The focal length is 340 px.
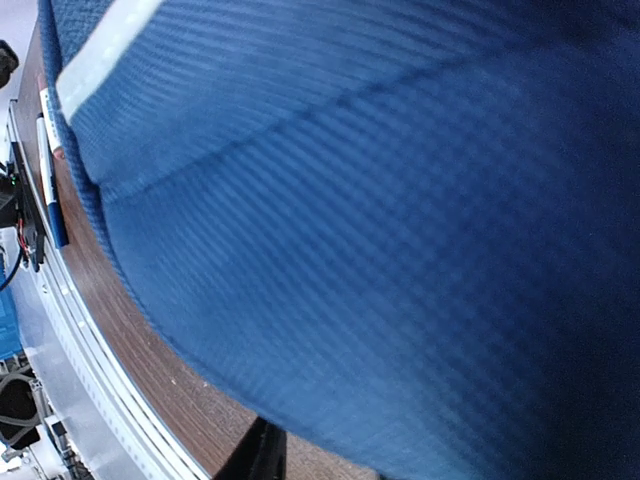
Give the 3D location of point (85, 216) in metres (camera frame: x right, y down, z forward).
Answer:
(-0.174, -0.016, 0.205)

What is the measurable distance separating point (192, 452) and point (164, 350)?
0.271ft

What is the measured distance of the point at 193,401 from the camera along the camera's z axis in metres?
0.169

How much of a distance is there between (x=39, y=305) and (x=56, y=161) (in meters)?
0.233

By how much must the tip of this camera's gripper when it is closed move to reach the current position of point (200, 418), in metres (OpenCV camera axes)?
(-0.074, 0.050, 0.077)

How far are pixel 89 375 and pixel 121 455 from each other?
0.107m

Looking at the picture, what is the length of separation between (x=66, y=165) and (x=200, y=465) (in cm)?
25.1

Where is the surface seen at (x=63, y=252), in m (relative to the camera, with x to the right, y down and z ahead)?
(-0.237, 0.013, 0.244)

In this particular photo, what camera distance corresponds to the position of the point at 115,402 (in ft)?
0.785

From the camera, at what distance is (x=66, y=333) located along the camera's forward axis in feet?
0.907

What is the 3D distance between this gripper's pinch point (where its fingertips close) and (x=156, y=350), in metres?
0.134

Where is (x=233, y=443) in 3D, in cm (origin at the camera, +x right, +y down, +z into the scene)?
(-5.0, 11.3, 15.9)

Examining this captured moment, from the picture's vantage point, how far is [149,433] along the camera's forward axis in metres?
0.216

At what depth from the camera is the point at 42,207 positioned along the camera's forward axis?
0.271 m

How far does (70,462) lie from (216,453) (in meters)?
0.810

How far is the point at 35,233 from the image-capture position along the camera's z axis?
0.268 meters

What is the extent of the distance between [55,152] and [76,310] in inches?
5.59

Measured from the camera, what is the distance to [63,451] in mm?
515

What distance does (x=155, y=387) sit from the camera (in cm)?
19.1

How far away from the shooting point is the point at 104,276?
0.200m
